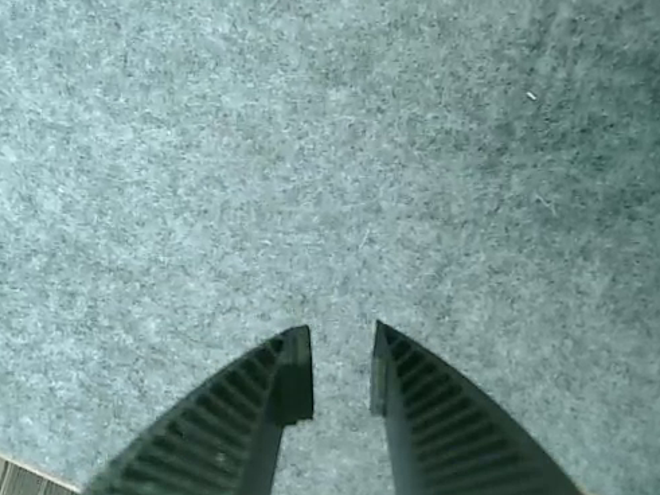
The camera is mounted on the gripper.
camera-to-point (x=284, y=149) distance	22 centimeters.
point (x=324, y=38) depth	21 centimeters.
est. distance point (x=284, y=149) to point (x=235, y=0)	5 centimeters.
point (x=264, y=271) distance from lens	23 centimeters.
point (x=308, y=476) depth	25 centimeters.
